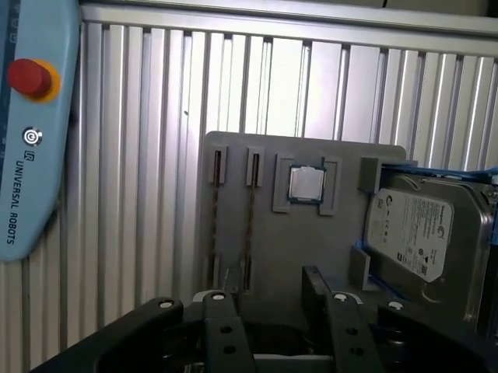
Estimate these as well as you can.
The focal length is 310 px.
The physical width of the chip comes out to 3.2 cm.
From the lens, the pale blue pendant is about 27.8 cm away.
Measured from the camera, the closer of the ram and the drive is the drive.
